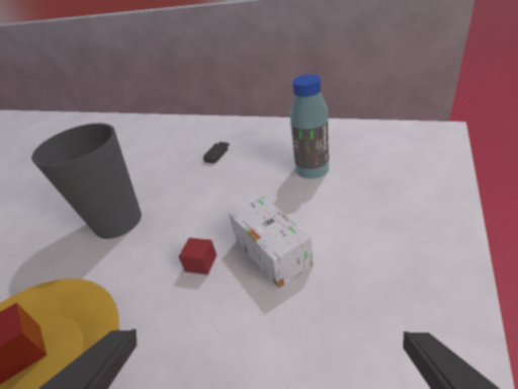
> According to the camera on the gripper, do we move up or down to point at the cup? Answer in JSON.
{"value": "up"}
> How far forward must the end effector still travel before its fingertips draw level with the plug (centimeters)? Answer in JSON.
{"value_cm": 38.6}
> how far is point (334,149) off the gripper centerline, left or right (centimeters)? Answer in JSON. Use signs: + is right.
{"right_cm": 9.1}
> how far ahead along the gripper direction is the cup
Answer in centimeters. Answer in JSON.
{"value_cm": 22.4}
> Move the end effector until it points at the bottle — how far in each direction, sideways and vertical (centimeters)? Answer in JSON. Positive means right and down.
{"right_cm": 4.7, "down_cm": -8.9}
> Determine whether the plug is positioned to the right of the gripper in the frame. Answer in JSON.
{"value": false}
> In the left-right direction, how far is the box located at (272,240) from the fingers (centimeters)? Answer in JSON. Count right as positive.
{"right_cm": 0.4}
